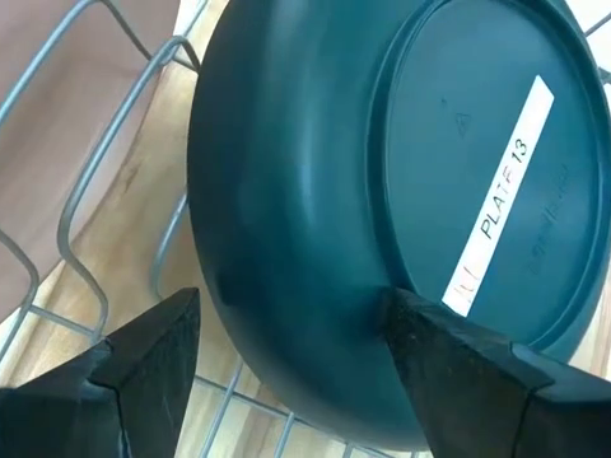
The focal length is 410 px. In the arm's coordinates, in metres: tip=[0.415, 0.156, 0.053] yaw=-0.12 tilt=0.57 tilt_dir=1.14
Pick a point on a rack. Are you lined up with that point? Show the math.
Rack: pixel (164, 56)
Going straight down, the gripper lands at: (295, 304)
Gap right in the picture ≈ -0.039 m
Gap up in the picture ≈ 0.099 m
Picture right, in the arm's axes = (cos(yaw), sin(yaw)) = (cos(-0.12), sin(-0.12)) = (0.993, -0.120)
Picture up, in the arm's axes = (-sin(yaw), cos(yaw)) = (0.120, 0.993)
Move = gap right × picture right + gap up × picture up = -0.039 × (0.993, -0.120) + 0.099 × (0.120, 0.993) = (-0.027, 0.103) m
Target = tip + move = (0.415, 0.156) + (-0.027, 0.103) = (0.388, 0.259) m
Length of the move = √((-0.027)² + 0.103²) = 0.106 m
Lined up (within 0.02 m)? 0.106 ≥ 0.02, so no
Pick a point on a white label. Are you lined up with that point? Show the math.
White label: pixel (484, 239)
Going straight down, the gripper lands at: (295, 304)
Gap right in the picture ≈ 0.062 m
Gap up in the picture ≈ 0.020 m
Picture right, in the arm's axes = (cos(yaw), sin(yaw)) = (cos(-0.12), sin(-0.12)) = (0.993, -0.120)
Picture up, in the arm's axes = (-sin(yaw), cos(yaw)) = (0.120, 0.993)
Move = gap right × picture right + gap up × picture up = 0.062 × (0.993, -0.120) + 0.020 × (0.120, 0.993) = (0.064, 0.012) m
Target = tip + move = (0.415, 0.156) + (0.064, 0.012) = (0.479, 0.168) m
Length of the move = √(0.064² + 0.012²) = 0.065 m
Lined up (within 0.02 m)? 0.065 ≥ 0.02, so no
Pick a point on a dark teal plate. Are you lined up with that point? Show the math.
Dark teal plate: pixel (401, 132)
Going straight down, the gripper lands at: (295, 304)
Gap right in the picture ≈ 0.028 m
Gap up in the picture ≈ 0.046 m
Picture right, in the arm's axes = (cos(yaw), sin(yaw)) = (cos(-0.12), sin(-0.12)) = (0.993, -0.120)
Picture up, in the arm's axes = (-sin(yaw), cos(yaw)) = (0.120, 0.993)
Move = gap right × picture right + gap up × picture up = 0.028 × (0.993, -0.120) + 0.046 × (0.120, 0.993) = (0.033, 0.042) m
Target = tip + move = (0.415, 0.156) + (0.033, 0.042) = (0.448, 0.198) m
Length of the move = √(0.033² + 0.042²) = 0.053 m
Lined up (within 0.02 m)? 0.053 ≥ 0.02, so no
